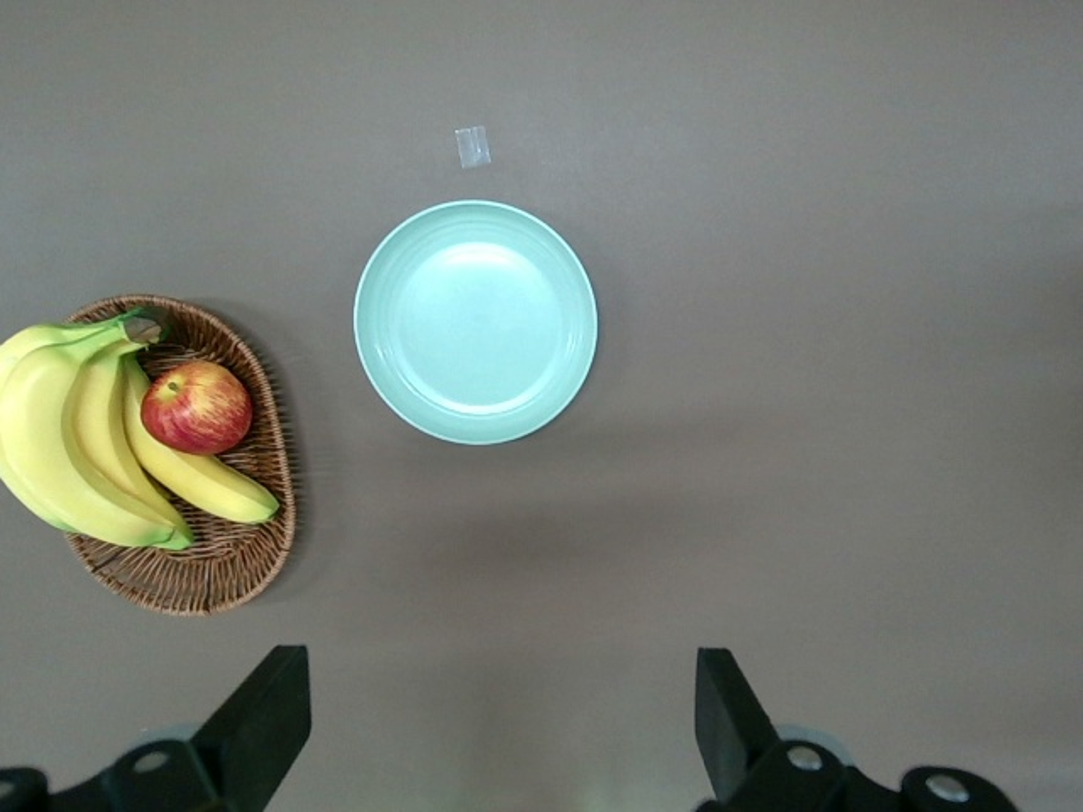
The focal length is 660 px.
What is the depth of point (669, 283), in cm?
54.9
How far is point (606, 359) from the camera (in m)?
0.56
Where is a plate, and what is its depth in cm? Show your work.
Position in the image: (476, 313)
Opposite edges: (475, 200), (475, 444)
Apparent size = 444 - 200 = 244 px
True size ≈ 19.8 cm
Distance = focal length · true size / apparent size = 660 · 19.8 / 244 = 53.6 cm
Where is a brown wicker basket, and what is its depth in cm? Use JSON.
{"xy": [230, 562], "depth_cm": 58.9}
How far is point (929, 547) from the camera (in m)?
0.59
